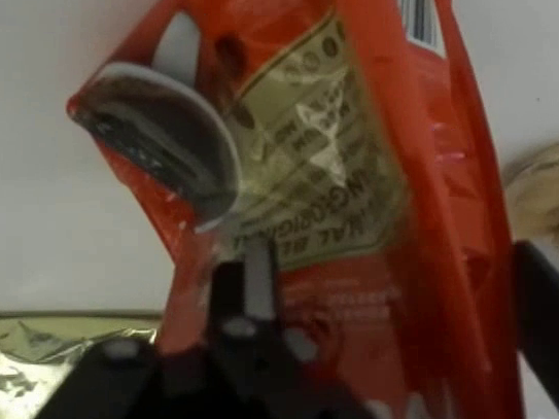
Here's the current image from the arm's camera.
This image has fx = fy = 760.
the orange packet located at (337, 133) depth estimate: 16.6 cm
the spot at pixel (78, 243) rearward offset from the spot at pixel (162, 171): 12.1 cm
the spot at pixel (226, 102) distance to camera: 18.8 cm
